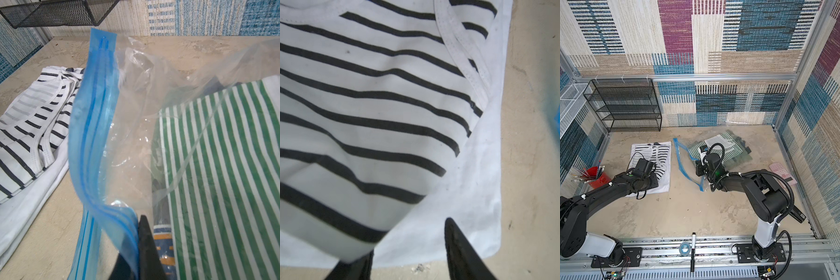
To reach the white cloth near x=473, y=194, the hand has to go right.
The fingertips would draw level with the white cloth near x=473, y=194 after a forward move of 39 millimetres.
